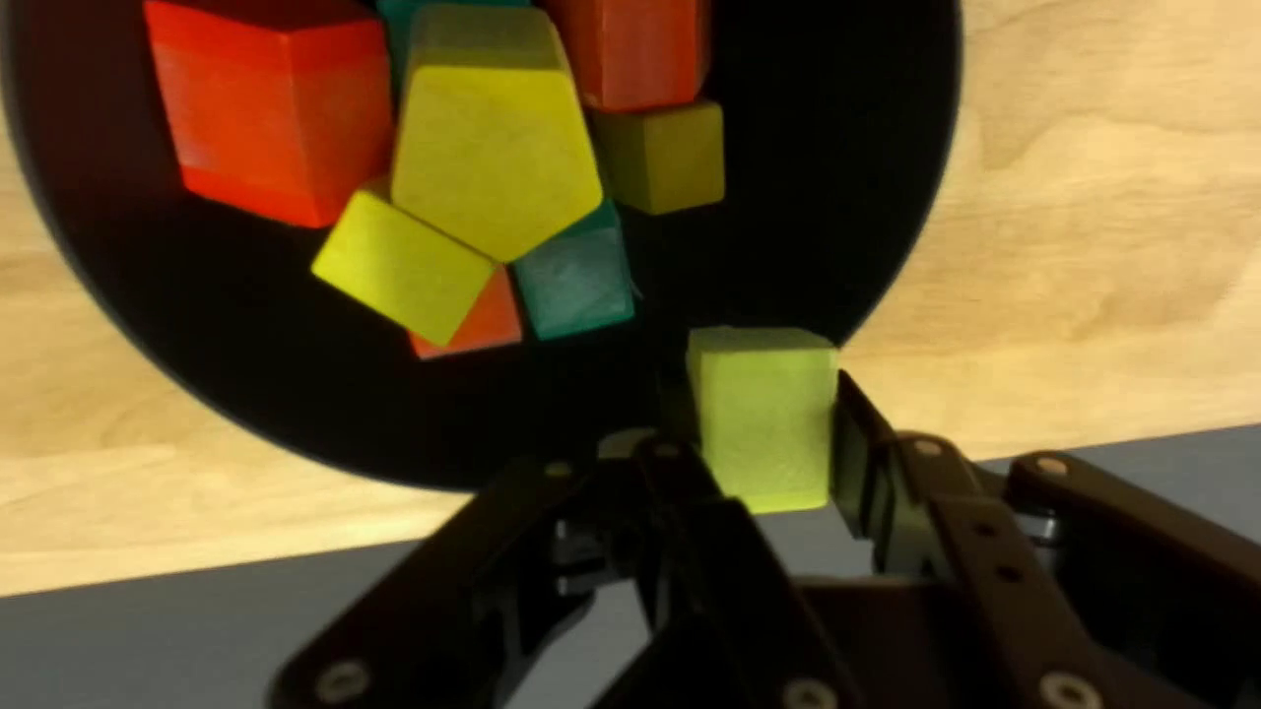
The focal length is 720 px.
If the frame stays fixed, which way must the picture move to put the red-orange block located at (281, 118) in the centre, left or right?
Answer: Right
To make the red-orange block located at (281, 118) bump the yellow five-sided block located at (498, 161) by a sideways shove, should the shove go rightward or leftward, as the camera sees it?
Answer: Rightward
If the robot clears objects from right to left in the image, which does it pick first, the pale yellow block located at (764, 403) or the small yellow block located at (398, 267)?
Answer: The pale yellow block
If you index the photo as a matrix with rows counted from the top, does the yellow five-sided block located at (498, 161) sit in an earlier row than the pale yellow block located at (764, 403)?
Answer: Yes
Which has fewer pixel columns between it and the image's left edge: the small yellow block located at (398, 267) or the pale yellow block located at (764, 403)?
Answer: The small yellow block
